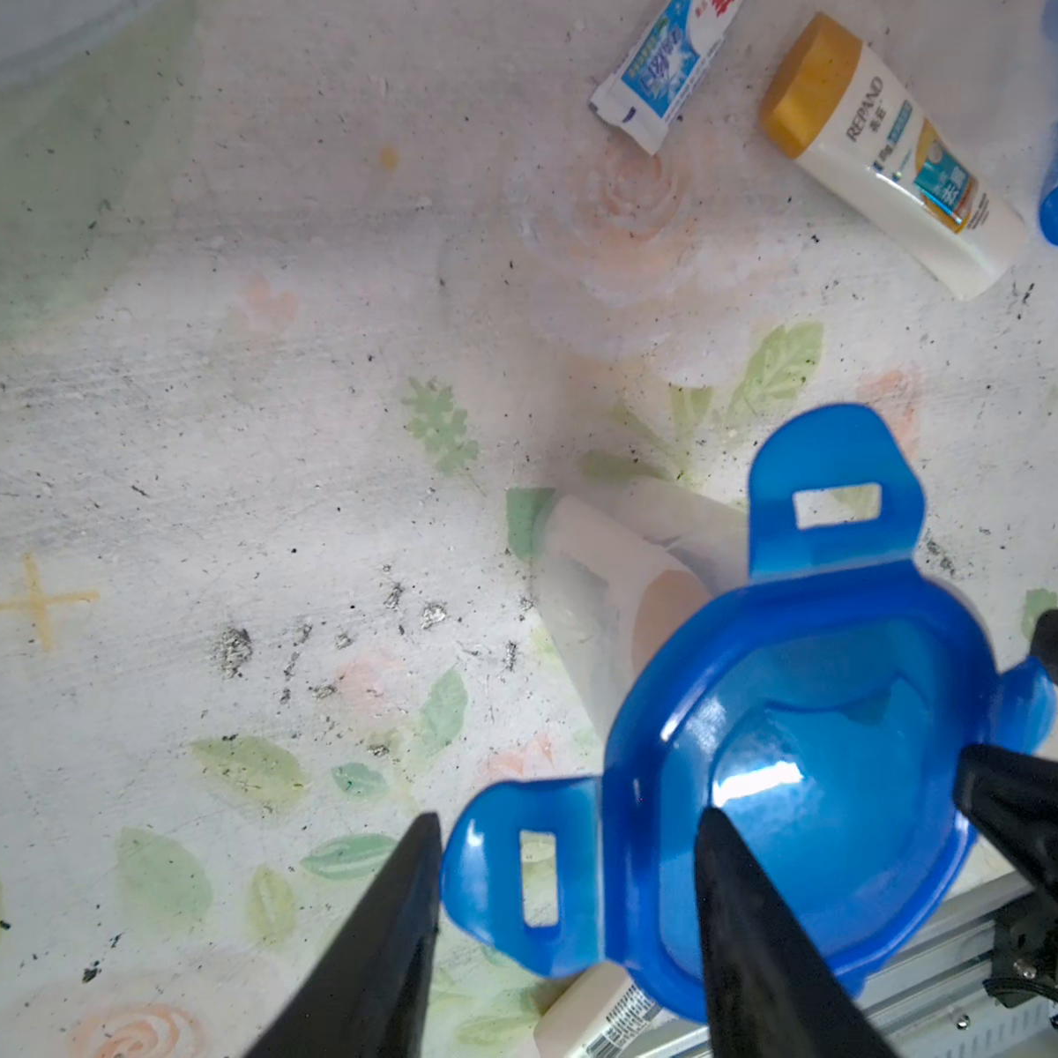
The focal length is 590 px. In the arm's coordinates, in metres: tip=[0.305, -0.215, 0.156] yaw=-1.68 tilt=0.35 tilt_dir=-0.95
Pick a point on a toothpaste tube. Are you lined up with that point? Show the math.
Toothpaste tube: at (660, 78)
Where the gripper would land: (576, 848)
Gap right in the picture ≈ 0.071 m
Gap up in the picture ≈ 0.161 m
Picture right, in the arm's axes = (cos(yaw), sin(yaw)) = (cos(-1.68), sin(-1.68)) = (-0.109, -0.994)
Picture up, in the arm's axes = (-sin(yaw), cos(yaw)) = (0.994, -0.109)
Move = gap right × picture right + gap up × picture up = 0.071 × (-0.109, -0.994) + 0.161 × (0.994, -0.109) = (0.152, -0.088) m
Goal = tip + move = (0.305, -0.215) + (0.152, -0.088) = (0.457, -0.303) m
Distance to move = √(0.152² + (-0.088)²) = 0.176 m
Lined up (within 0.02 m)? 0.176 ≥ 0.02, so no
